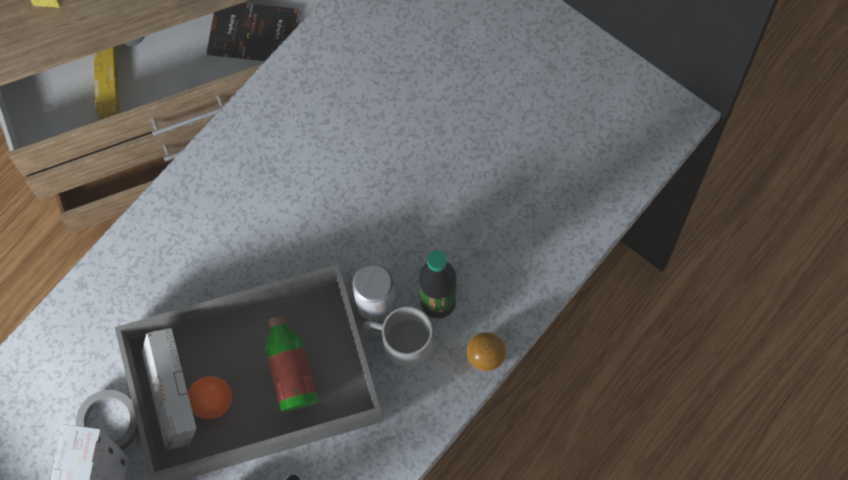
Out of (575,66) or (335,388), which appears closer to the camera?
(335,388)

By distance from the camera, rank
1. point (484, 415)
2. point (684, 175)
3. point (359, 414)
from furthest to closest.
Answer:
point (484, 415) → point (684, 175) → point (359, 414)

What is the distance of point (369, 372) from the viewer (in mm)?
2532

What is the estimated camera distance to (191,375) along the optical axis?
261.0 centimetres

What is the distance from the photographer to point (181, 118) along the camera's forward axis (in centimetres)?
318.4

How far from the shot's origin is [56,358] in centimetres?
262.7

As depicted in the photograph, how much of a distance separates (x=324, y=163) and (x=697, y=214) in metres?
1.213

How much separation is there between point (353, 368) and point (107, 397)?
40.7cm

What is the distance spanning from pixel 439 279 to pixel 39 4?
116.7 cm

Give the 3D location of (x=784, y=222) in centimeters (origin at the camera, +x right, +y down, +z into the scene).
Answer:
(83.3, -4.0, 362.4)

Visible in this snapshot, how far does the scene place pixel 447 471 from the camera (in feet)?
11.320

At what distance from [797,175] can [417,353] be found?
4.795ft

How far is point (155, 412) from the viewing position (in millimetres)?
2591

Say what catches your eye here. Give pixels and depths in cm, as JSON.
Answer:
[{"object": "bottle", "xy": [289, 367], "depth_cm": 252.5}, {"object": "mug", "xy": [404, 335], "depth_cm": 262.5}]

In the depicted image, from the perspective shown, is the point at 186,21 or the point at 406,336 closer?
the point at 406,336

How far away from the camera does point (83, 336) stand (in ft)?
8.655

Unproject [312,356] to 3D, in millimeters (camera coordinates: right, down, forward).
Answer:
(-186, 194, 2617)

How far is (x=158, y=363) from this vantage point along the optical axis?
2.512m
